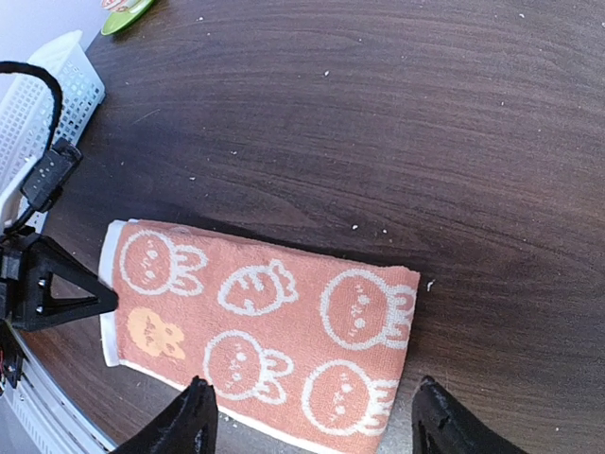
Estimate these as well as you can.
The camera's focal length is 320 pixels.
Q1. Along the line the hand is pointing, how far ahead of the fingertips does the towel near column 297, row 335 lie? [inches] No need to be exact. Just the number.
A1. 4

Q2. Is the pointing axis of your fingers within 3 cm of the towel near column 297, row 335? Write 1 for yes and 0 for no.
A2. 0

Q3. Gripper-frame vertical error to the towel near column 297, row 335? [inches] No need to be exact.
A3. down 2

